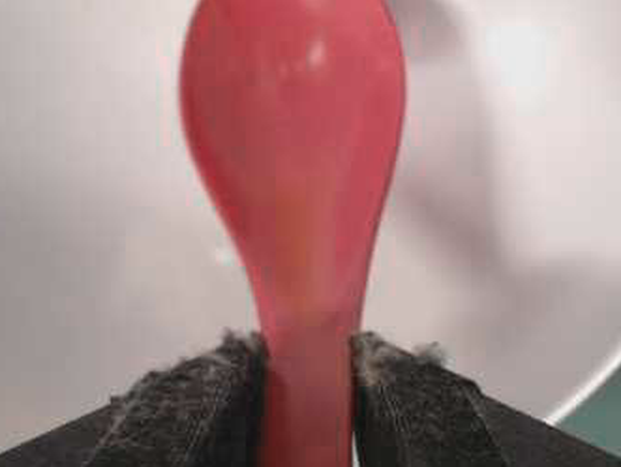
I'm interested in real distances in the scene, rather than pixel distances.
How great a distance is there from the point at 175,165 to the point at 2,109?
0.034 m

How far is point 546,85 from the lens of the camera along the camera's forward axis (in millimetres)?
212

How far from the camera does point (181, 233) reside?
235 millimetres

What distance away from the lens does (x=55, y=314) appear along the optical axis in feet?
0.732

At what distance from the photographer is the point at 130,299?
0.229m

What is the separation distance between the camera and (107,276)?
230 millimetres

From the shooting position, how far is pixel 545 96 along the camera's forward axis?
0.696 feet

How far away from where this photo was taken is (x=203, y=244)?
0.235 m

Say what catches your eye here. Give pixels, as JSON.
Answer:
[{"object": "spoon", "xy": [295, 128]}]

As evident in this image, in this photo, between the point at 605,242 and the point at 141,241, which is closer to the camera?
the point at 605,242

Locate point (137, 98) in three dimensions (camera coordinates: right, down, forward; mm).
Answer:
(-33, -26, 234)

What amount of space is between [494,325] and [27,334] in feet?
0.272

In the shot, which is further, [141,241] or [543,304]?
[141,241]

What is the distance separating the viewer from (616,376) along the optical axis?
0.256 meters

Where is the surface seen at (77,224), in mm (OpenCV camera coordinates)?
(-44, -2, 230)

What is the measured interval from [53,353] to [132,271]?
23mm

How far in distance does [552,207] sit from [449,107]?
0.031 m
